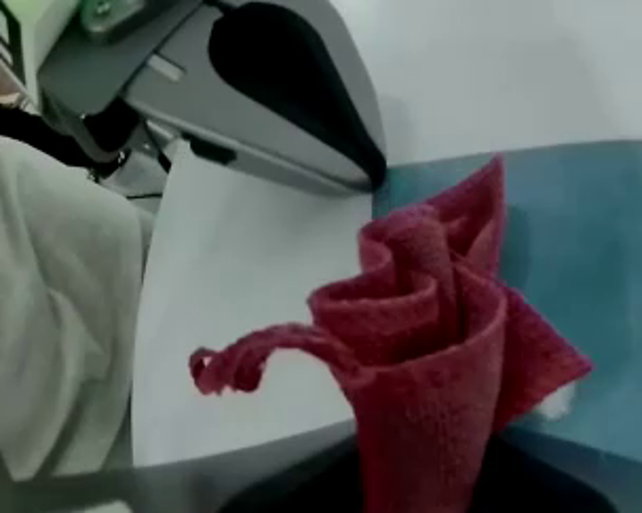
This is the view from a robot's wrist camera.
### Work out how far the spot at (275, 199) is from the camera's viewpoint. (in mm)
roughly 183 millimetres

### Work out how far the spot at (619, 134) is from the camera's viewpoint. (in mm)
roughly 109 millimetres

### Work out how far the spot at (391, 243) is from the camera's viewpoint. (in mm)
roughly 107 millimetres

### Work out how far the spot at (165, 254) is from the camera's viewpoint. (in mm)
roughly 215 millimetres

